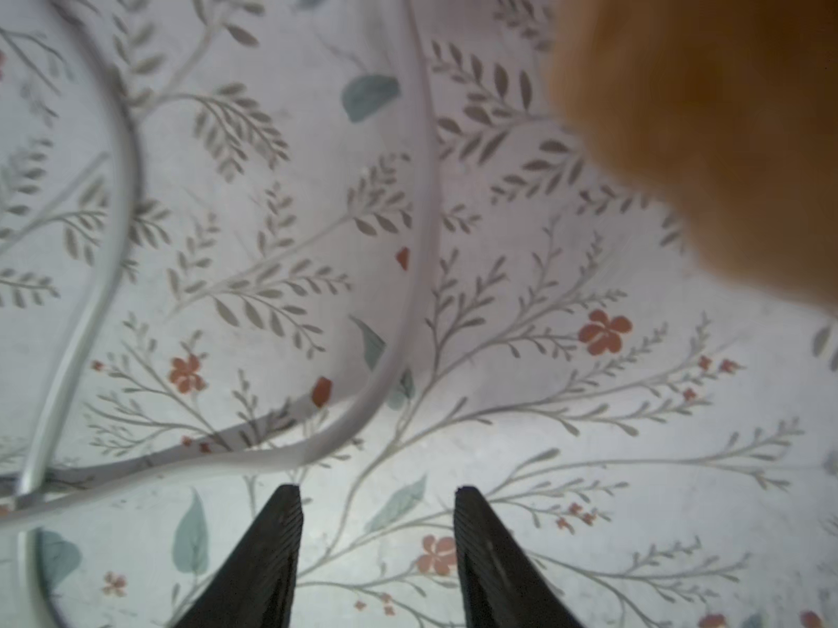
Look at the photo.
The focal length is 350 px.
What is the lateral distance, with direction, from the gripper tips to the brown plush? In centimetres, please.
right: 9.7
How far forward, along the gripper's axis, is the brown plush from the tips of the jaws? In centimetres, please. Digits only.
5.2
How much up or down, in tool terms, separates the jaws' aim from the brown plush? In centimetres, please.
up: 9.3
